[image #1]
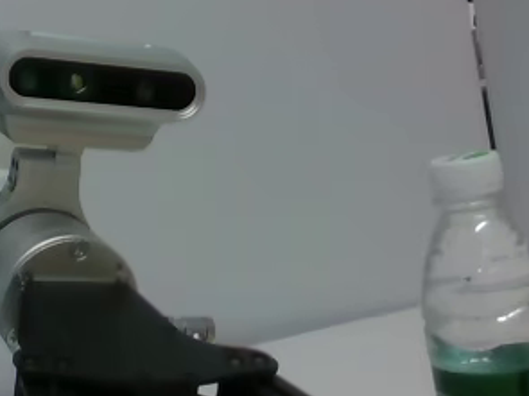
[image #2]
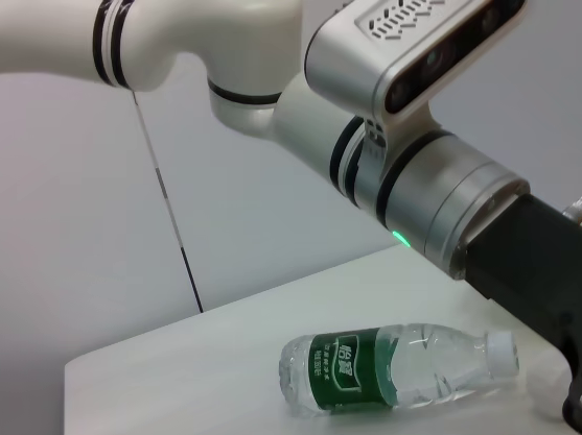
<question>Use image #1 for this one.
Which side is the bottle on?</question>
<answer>right</answer>
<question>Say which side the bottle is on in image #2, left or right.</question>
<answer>right</answer>
